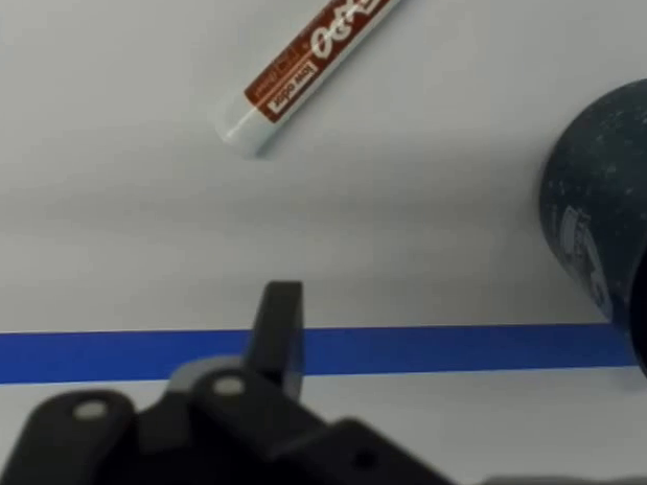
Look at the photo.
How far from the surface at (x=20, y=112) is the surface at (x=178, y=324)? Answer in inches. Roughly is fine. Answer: They're about 4 inches apart.
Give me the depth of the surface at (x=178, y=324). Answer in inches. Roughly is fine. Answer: Approximately 12 inches.
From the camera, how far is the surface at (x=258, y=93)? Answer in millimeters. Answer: 267 millimeters, roughly.
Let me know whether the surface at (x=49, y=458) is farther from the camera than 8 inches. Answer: No.
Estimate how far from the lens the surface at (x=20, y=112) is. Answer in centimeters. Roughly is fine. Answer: 27 centimeters.
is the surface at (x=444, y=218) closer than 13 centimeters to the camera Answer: No.
